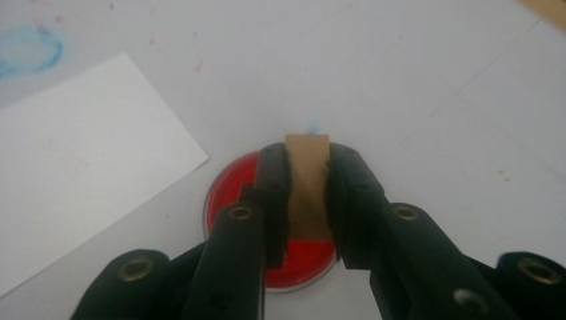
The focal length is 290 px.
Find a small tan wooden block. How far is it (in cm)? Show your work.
Pixel: (307, 147)
Edges: (307, 135), (309, 239)
Span in pixels = sqrt((309 - 307)^2 + (239 - 135)^2) = 104 px
Actual span ≈ 3.7 cm
Distance from the camera = focal length * actual span / span in pixels = 290 * 3.7 / 104 = 10.3 cm
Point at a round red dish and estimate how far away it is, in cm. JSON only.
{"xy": [311, 255], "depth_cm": 15.1}
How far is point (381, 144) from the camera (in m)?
0.201
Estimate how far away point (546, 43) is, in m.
0.266
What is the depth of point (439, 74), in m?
0.235
